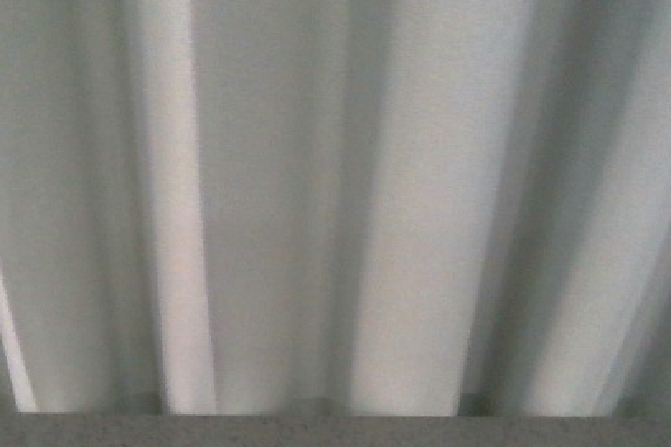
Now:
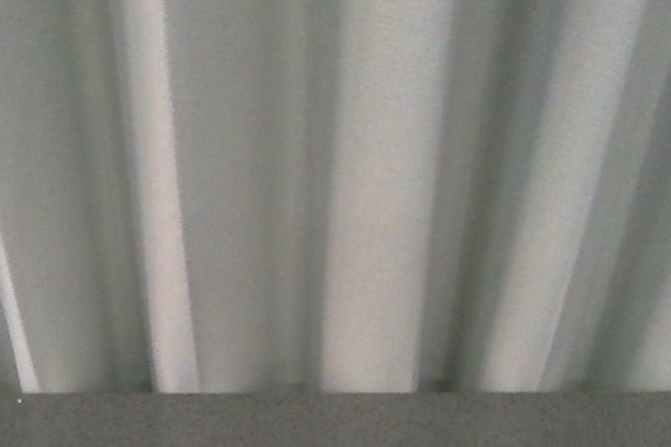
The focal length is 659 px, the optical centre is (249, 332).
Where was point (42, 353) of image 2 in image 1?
[40, 371]
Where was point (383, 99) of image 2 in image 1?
[441, 91]
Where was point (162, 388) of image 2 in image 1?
[175, 409]
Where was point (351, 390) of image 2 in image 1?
[386, 413]
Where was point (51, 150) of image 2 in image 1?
[52, 144]
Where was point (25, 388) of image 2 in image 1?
[21, 407]
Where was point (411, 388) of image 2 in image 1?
[451, 412]
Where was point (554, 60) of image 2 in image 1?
[644, 47]
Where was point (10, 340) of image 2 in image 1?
[4, 355]
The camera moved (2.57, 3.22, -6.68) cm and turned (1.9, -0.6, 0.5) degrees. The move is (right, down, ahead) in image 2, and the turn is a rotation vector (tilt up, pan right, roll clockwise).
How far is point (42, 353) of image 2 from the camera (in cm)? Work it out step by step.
Match in image 1: (40, 371)
Lens distortion: small
Without the rotation = (40, 371) rotated by (-1.9, 0.6, -0.5) degrees = (47, 395)
Parallax in y = 395 - 353 = 42 px
Pixels from centre = 395 - 332 = 63 px
Depth = (focal length × move down - pixels from centre × move ahead) / parallax = (659 × 3.22 - 63 × (-6.68)) / 42 = (2121.98 - (-420.84)) / 42 = 2542.82 / 42 = 60.5 cm
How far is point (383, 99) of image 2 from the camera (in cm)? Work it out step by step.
Match in image 1: (441, 91)
Lens distortion: small
Without the rotation = (441, 91) rotated by (-1.9, 0.6, -0.5) degrees = (444, 113)
Parallax in x = 444 - 383 = 61 px
Pixels from centre = 444 - 249 = 195 px
Depth = (focal length × move right - pixels from centre × move ahead) / parallax = (659 × 2.57 - 195 × (-6.68)) / 61 = (1693.63 - (-1302.6)) / 61 = 2996.23 / 61 = 49.1 cm
